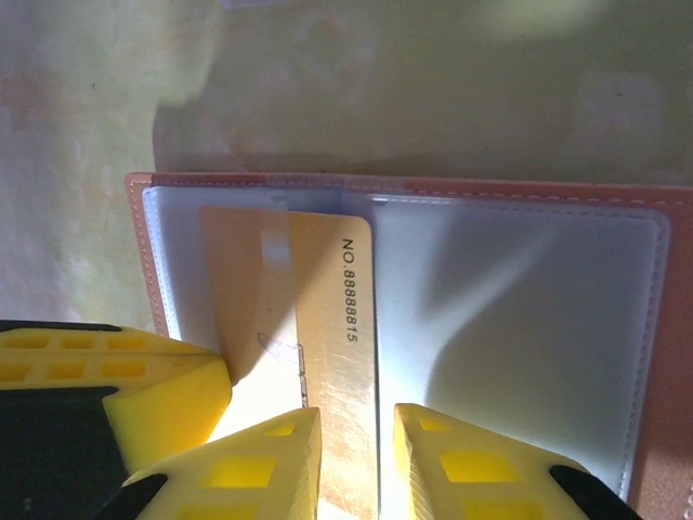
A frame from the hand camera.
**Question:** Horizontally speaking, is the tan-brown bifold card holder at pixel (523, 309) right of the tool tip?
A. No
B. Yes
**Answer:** B

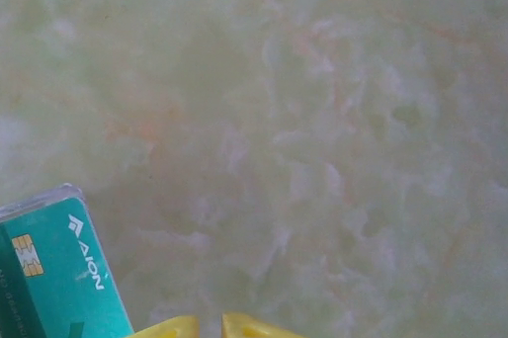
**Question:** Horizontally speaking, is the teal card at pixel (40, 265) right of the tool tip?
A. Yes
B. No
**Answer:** B

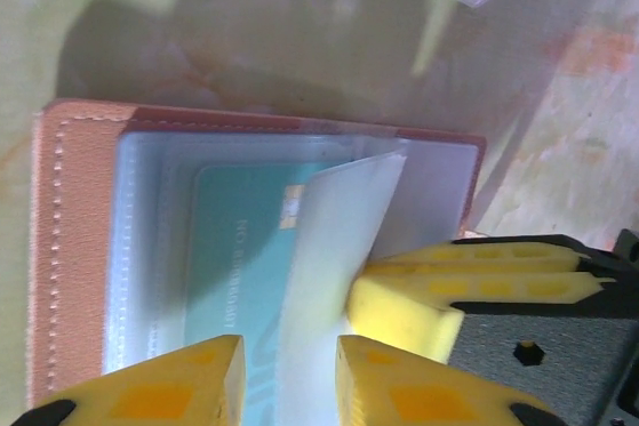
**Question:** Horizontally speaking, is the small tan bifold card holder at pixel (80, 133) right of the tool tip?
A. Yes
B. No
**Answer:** B

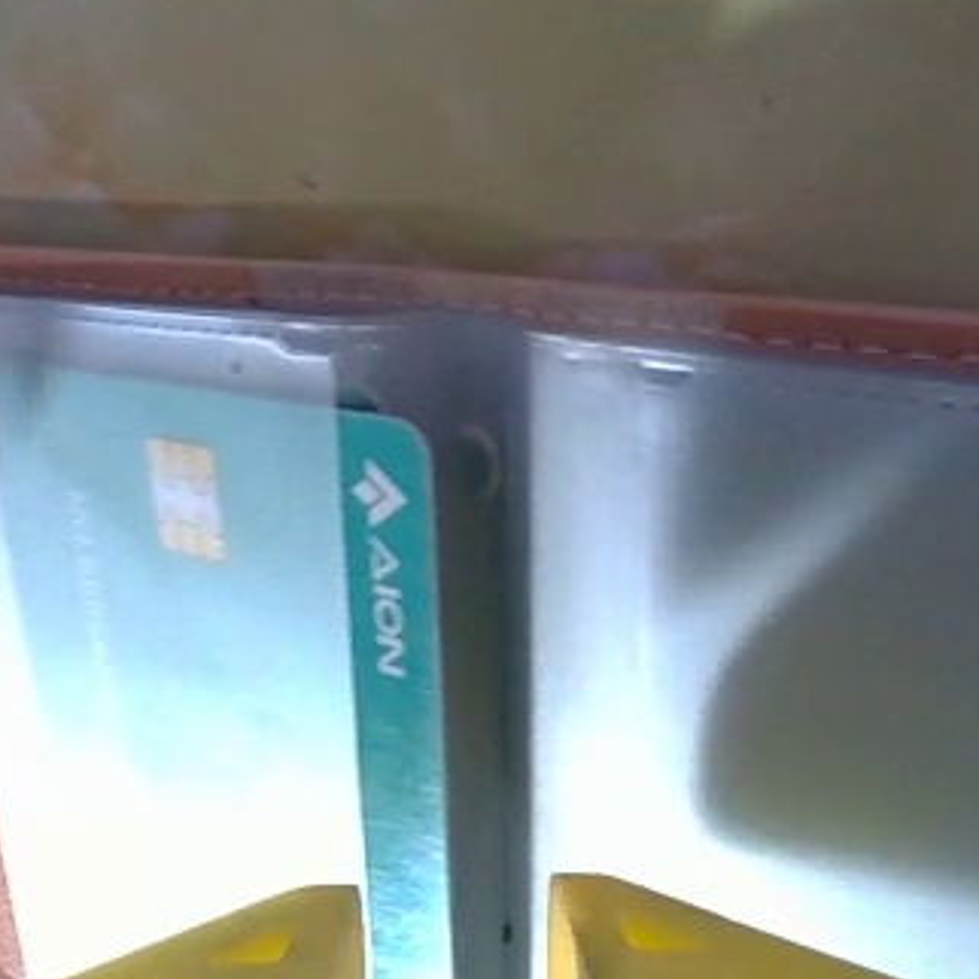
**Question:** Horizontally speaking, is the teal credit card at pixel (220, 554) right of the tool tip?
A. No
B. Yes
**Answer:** A

